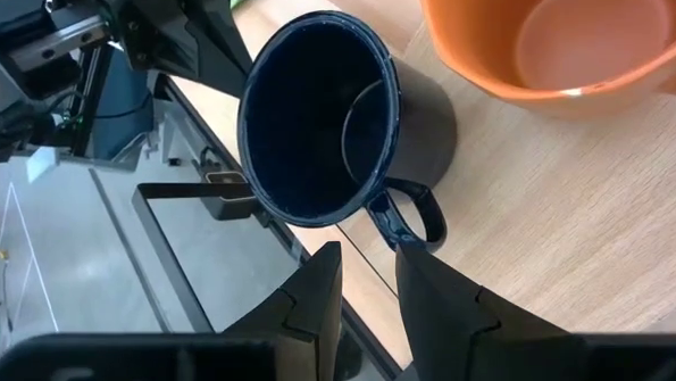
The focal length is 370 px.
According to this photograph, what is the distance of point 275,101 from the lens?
209 millimetres

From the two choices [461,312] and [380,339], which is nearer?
[461,312]

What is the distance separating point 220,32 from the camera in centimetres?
21.2

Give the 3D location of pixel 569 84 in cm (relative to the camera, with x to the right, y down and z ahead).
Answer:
(11.3, -5.1, 17.8)

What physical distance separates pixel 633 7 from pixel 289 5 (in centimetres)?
28.9

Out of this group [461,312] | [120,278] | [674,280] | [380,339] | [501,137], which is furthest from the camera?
[120,278]

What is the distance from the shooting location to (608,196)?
176mm

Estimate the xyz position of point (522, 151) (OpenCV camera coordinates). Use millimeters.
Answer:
(100, -21, 199)

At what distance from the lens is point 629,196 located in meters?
0.171

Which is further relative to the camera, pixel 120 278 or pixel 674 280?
pixel 120 278

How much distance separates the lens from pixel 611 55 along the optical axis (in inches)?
6.61

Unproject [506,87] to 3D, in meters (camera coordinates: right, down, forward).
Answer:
(0.053, -0.032, 0.115)

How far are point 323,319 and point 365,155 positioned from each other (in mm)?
183

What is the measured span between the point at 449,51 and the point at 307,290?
0.096 metres

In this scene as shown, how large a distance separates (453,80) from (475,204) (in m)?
0.075

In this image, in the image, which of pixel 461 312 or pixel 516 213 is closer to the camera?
pixel 461 312

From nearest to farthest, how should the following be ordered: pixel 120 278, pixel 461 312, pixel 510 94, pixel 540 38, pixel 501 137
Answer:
pixel 461 312 → pixel 510 94 → pixel 540 38 → pixel 501 137 → pixel 120 278

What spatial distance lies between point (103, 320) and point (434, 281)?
326.9cm

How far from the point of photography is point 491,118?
20.8 centimetres

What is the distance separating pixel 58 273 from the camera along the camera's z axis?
3265mm

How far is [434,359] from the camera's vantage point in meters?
0.080

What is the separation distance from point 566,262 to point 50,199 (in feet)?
13.851

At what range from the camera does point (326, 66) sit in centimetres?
20.8
